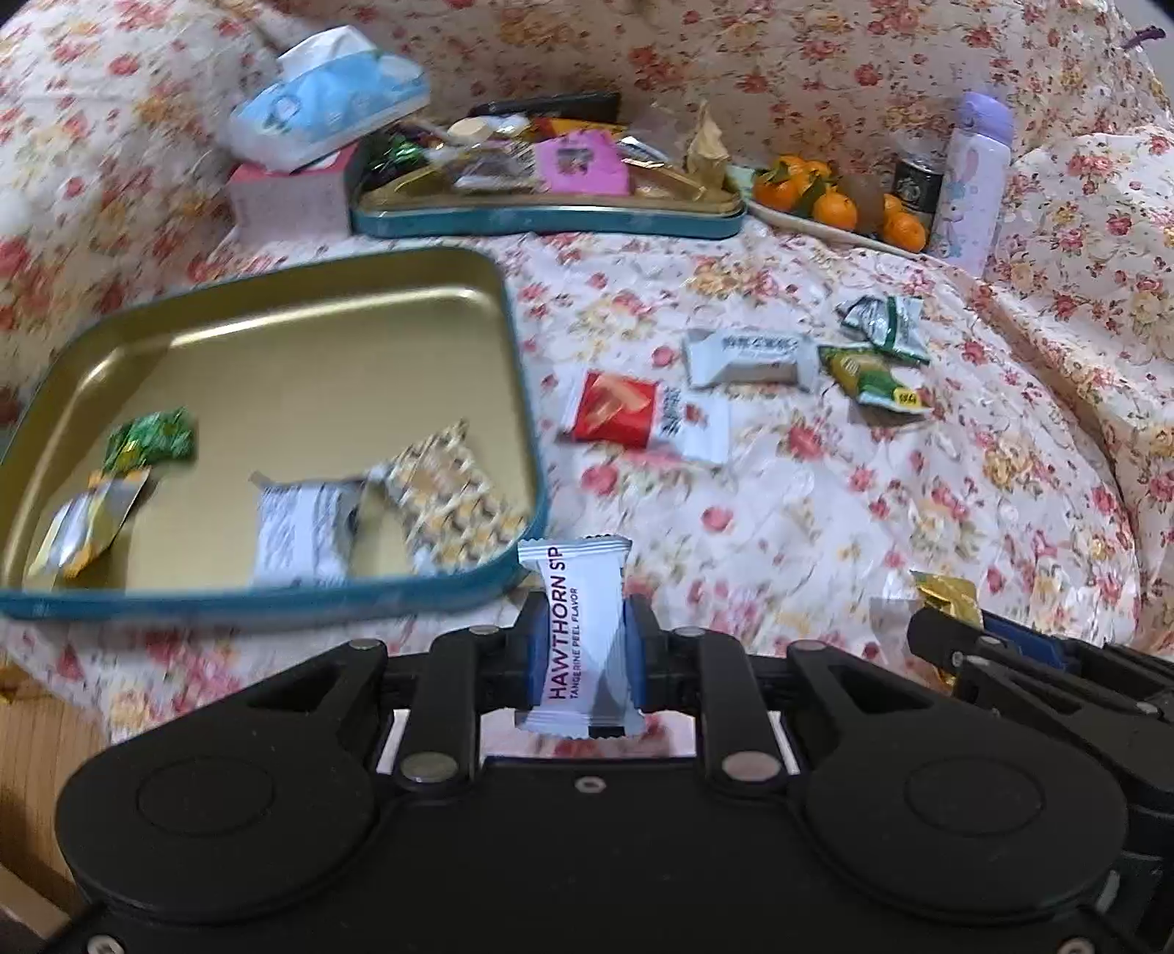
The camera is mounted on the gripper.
Operator: The floral cloth seen at (843, 514) stays where it is. Does the red-and-white packet need to be moved left or right to reach it?
Options: right | left
Robot: right
Operator: in this photo, which way does the floral cloth seen at (843, 514) have to slide to end up at the gold tin seen at (330, 352): right or left?
Options: right | left
Robot: left
Operator: I need the image direction: is the gold tin seen at (330, 352) up or down from the floral cloth seen at (843, 514) in this shot?
Options: down | up
Robot: up
